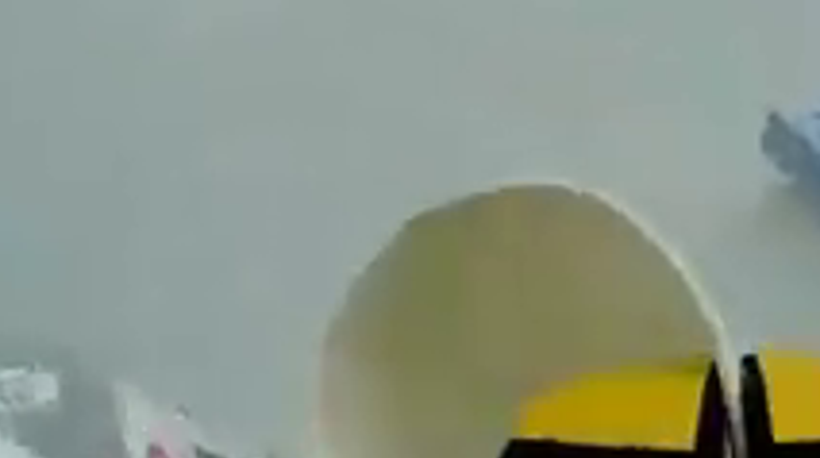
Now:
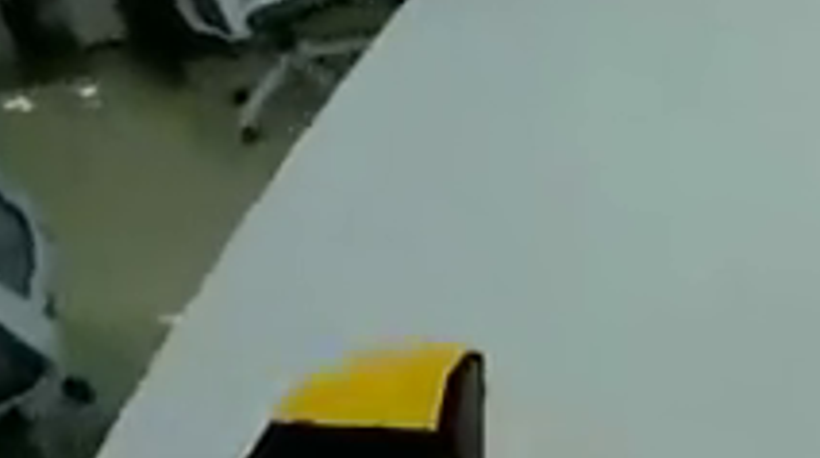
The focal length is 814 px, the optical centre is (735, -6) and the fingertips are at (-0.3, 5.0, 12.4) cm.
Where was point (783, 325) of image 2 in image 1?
[391, 22]
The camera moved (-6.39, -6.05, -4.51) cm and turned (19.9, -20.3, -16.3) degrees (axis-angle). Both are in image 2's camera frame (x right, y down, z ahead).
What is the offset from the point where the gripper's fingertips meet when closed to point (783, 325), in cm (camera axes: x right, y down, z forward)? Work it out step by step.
Match in image 1: (391, 22)
Lens distortion: too large to triangulate
Depth by eye ~ 36.6 cm
Right of the camera ~ 2.3 cm
Down from the camera ~ 15.8 cm
Offset = (right, down, depth) - fingertips = (2.3, 15.8, 36.6) - (-0.3, 5.0, 12.4) = (2.6, 10.8, 24.2) cm
Between the fingers? no
